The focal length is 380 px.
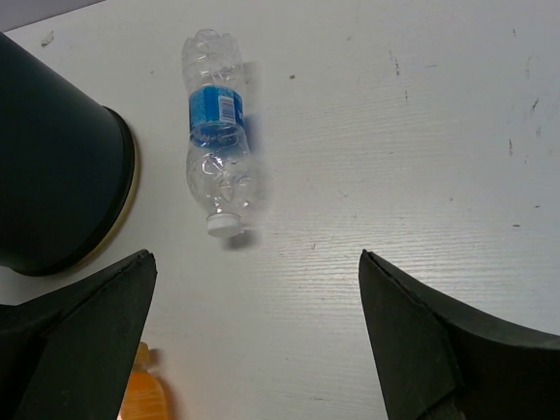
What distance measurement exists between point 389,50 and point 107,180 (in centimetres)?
33.1

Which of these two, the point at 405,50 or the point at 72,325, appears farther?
the point at 405,50

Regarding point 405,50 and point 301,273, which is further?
point 405,50

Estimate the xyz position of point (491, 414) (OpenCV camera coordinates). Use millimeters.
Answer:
(36, 35, 63)

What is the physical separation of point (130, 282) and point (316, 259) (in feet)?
0.787

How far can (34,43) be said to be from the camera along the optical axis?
0.638m

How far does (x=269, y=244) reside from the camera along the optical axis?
36.8 cm

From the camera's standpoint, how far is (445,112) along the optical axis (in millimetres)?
354

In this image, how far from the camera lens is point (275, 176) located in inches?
15.42

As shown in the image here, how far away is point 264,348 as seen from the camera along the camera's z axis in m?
0.335

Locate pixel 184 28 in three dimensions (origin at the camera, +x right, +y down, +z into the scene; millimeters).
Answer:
(-131, -248, 518)

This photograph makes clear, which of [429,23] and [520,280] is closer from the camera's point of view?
[520,280]

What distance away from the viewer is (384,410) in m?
0.288

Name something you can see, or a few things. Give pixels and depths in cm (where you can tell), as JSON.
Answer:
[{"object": "bin", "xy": [30, 155], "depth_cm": 33.4}, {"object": "orange bottle", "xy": [141, 410], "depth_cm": 31.5}, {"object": "clear bottle", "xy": [216, 136]}]

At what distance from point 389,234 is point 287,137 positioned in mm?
149

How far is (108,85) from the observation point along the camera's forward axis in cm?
53.3

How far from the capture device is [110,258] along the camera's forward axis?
42.7 cm

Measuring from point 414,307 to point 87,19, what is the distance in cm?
69.8
